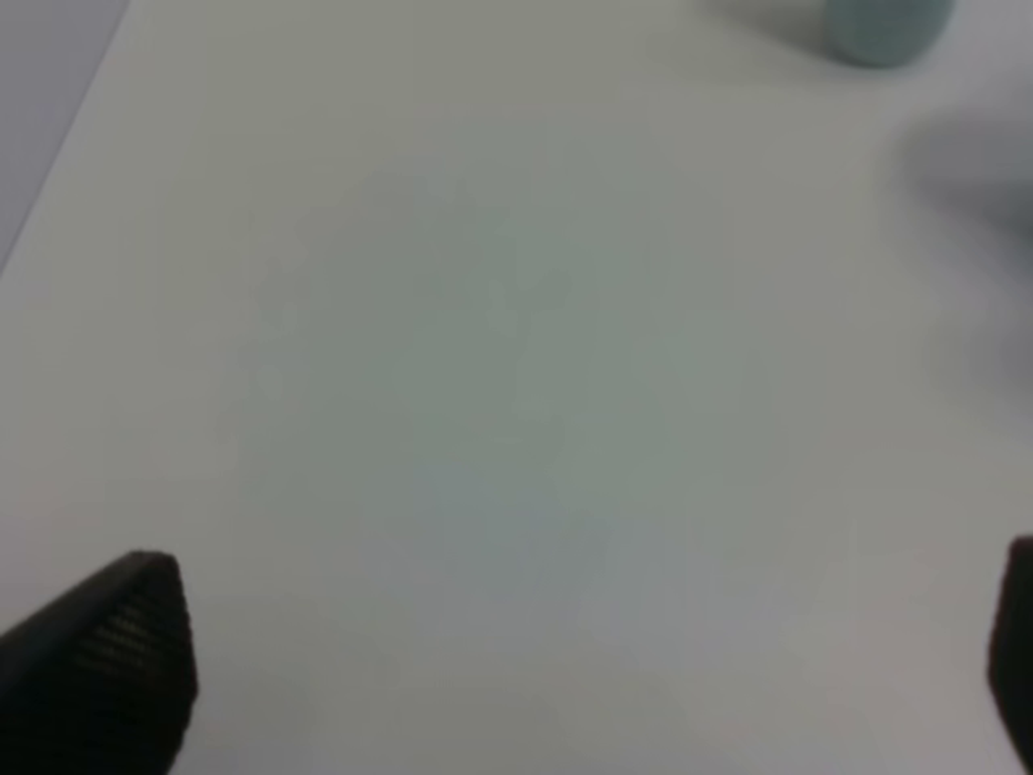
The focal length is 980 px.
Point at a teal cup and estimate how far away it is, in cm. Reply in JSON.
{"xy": [880, 29], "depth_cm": 48.4}
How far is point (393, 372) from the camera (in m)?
0.407
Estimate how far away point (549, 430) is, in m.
0.384
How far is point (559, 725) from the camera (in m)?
0.312
